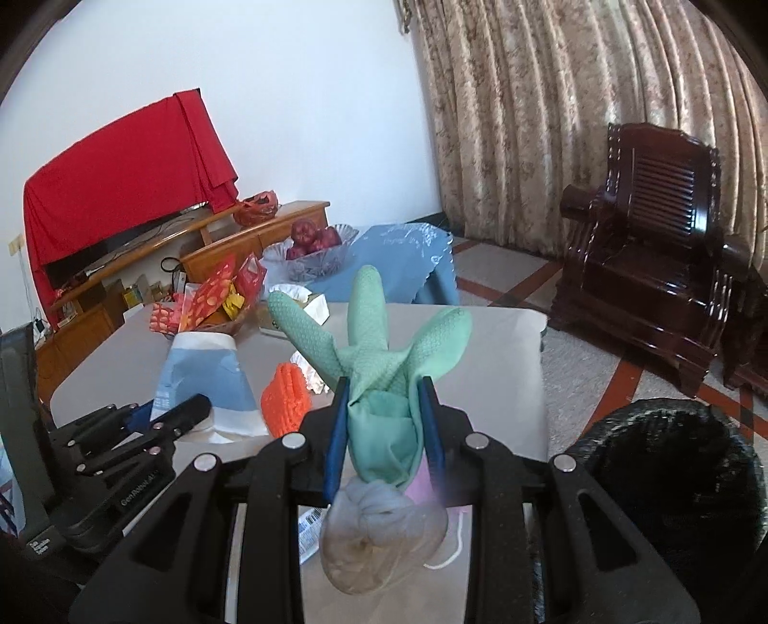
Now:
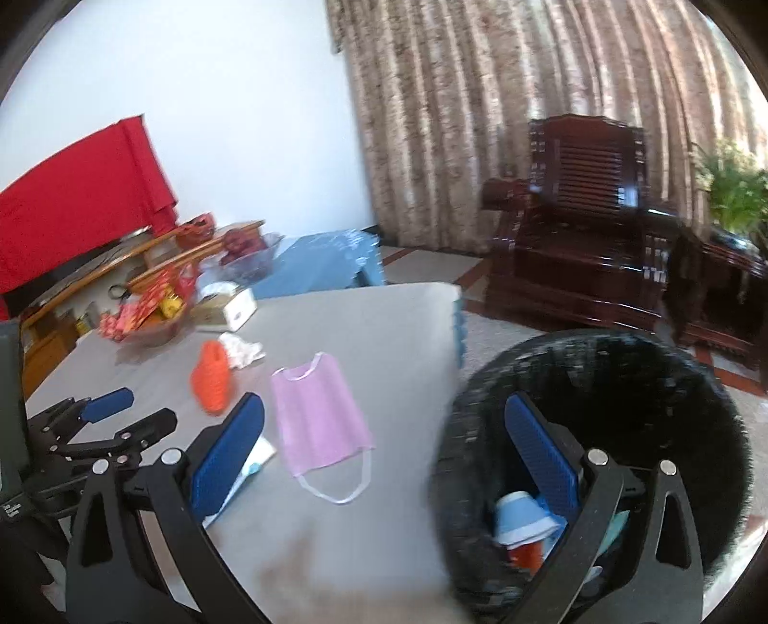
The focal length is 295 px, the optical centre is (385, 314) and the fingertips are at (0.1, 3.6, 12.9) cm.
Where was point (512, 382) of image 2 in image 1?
[602, 452]
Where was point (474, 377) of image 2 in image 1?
[572, 447]
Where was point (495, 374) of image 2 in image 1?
[592, 448]
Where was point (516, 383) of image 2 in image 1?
[604, 452]
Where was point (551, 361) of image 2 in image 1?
[637, 430]
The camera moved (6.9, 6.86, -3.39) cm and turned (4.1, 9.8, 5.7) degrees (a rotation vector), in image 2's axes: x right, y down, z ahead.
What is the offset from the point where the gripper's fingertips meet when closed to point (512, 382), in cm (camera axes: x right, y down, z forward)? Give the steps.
Same point in image 1: (602, 452)
Lens distortion: too large to triangulate
Depth by eye ~ 28.1 cm
Right of the camera ~ 13.1 cm
Down from the camera ~ 7.0 cm
From the fingertips = (right, down, depth) - fingertips = (13.1, 7.0, 28.1) - (0.1, 3.6, 12.9) = (13.0, 3.4, 15.2) cm
Would the fingertips close on that exact spot? no
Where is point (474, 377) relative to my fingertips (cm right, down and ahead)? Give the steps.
Same point in image 1: (572, 447)
Lens distortion: too large to triangulate
Depth by eye ~ 27.3 cm
Right of the camera ~ 8.6 cm
Down from the camera ~ 6.1 cm
From the fingertips = (right, down, depth) - fingertips = (8.6, 6.1, 27.3) - (0.1, 3.6, 12.9) = (8.5, 2.5, 14.4) cm
Would the fingertips close on that exact spot? no
